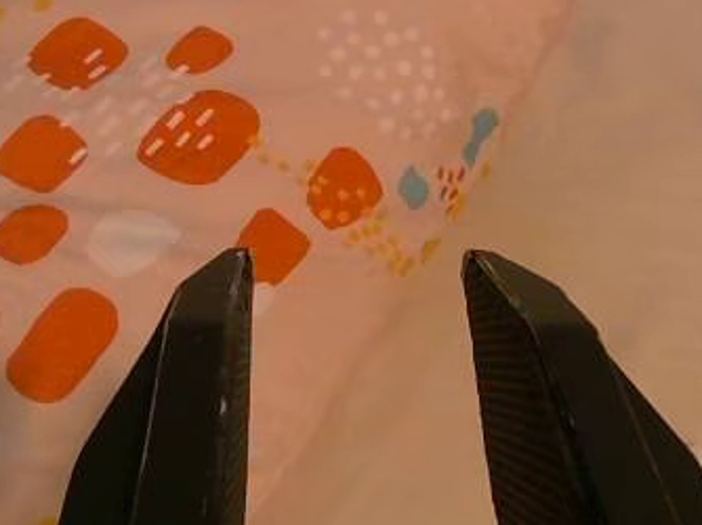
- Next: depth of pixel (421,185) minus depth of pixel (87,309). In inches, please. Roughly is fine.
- 3 in
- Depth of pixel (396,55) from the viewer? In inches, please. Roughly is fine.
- 14 in
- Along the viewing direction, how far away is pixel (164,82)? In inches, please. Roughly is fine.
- 12 in
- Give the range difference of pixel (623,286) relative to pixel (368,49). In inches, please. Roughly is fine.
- 4 in
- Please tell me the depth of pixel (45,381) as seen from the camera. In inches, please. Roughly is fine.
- 10 in
